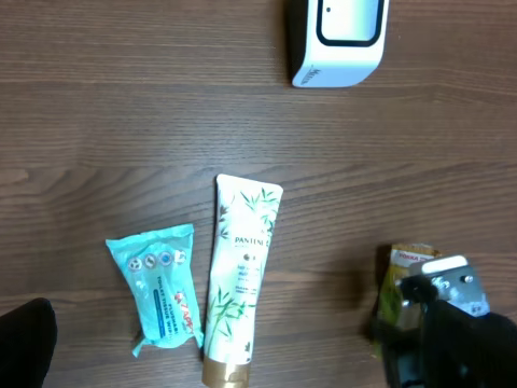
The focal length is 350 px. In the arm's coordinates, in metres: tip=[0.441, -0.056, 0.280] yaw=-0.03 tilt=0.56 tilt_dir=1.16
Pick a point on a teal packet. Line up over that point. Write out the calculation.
Teal packet: pixel (151, 253)
Where the gripper would land: (171, 243)
Offset right in the picture: about -0.020 m
Offset up in the picture: about -0.011 m
Picture right, in the arm's axes = (cos(yaw), sin(yaw)) = (cos(-0.03), sin(-0.03)) = (1.000, -0.030)
Picture up, in the arm's axes = (-sin(yaw), cos(yaw)) = (0.030, 1.000)
Move = offset right * picture right + offset up * picture up = -0.020 * (1.000, -0.030) + (-0.011) * (0.030, 1.000) = (-0.020, -0.010) m
New position = tip + move = (0.441, -0.056) + (-0.020, -0.010) = (0.421, -0.066) m
Distance to move = sqrt((-0.020)^2 + (-0.010)^2) = 0.022 m
Already lined up (within 0.02 m)? 0.022 >= 0.02, so no
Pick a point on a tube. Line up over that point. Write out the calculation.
Tube: pixel (249, 197)
Where the gripper would land: (171, 243)
Offset right in the picture: about 0.081 m
Offset up in the picture: about 0.047 m
Picture right, in the arm's axes = (cos(yaw), sin(yaw)) = (cos(-0.03), sin(-0.03)) = (1.000, -0.030)
Picture up, in the arm's axes = (-sin(yaw), cos(yaw)) = (0.030, 1.000)
Move = offset right * picture right + offset up * picture up = 0.081 * (1.000, -0.030) + 0.047 * (0.030, 1.000) = (0.082, 0.045) m
New position = tip + move = (0.441, -0.056) + (0.082, 0.045) = (0.523, -0.011) m
Distance to move = sqrt(0.082^2 + 0.045^2) = 0.094 m
Already lined up (within 0.02 m)? 0.094 >= 0.02, so no
